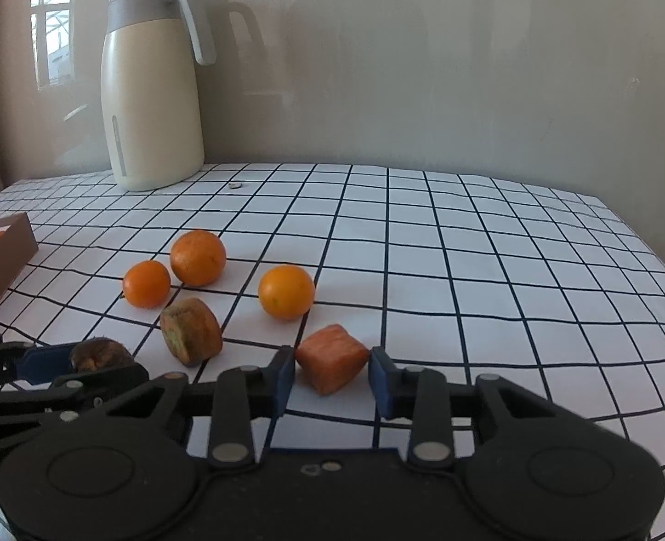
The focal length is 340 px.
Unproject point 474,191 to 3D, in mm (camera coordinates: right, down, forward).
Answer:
(170, -94, 379)

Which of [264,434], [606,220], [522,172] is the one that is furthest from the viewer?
[522,172]

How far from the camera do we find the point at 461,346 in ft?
0.61

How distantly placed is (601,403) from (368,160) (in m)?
0.40

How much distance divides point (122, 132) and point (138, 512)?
42.6 cm

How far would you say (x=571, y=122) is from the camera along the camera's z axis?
362 millimetres

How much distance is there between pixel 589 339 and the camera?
0.598ft

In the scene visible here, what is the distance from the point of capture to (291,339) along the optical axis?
0.19m

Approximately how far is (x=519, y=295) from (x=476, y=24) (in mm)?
345

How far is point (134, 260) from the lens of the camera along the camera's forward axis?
259 millimetres

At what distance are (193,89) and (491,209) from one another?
0.39m

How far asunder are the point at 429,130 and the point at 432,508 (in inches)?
17.58

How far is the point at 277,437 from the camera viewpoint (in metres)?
0.14

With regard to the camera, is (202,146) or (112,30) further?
(202,146)

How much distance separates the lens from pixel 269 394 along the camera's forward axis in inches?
3.64

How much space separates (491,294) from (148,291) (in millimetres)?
233

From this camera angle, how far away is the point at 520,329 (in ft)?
0.64

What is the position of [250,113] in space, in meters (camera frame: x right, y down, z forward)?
(-0.114, -0.218, 0.433)

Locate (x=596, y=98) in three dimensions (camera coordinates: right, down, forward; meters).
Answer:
(0.373, -0.244, 0.331)

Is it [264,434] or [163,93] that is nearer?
[264,434]

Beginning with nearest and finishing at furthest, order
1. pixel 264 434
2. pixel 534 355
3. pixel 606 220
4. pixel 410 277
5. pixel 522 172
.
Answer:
pixel 264 434 < pixel 534 355 < pixel 410 277 < pixel 606 220 < pixel 522 172

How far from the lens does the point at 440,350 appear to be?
0.605 ft

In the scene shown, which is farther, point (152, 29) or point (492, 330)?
point (152, 29)
